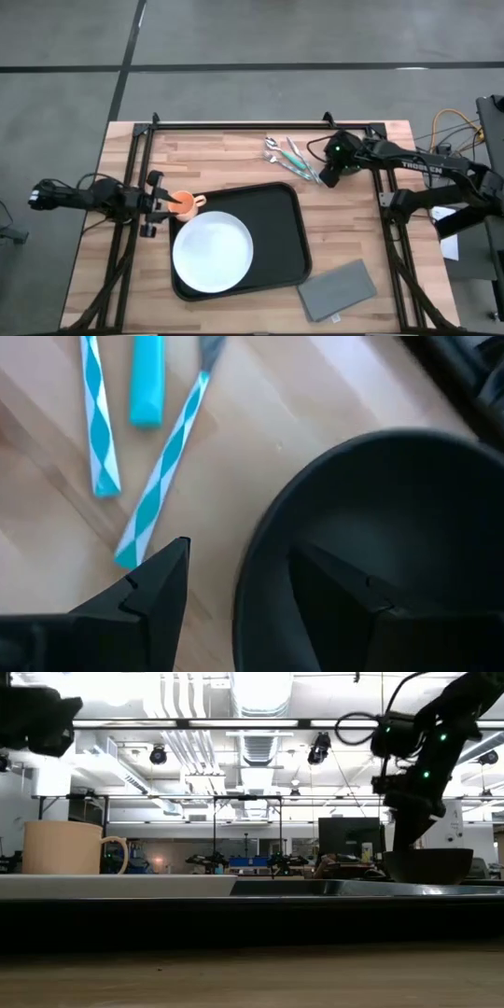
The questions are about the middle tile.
1. Is the gripper currently to the right of the black bowl at column 405, row 504, so that it must move left?
Nope
2. How far must the jaws travel forward to reach the level of the black bowl at column 405, row 504, in centimetres?
5.7 centimetres
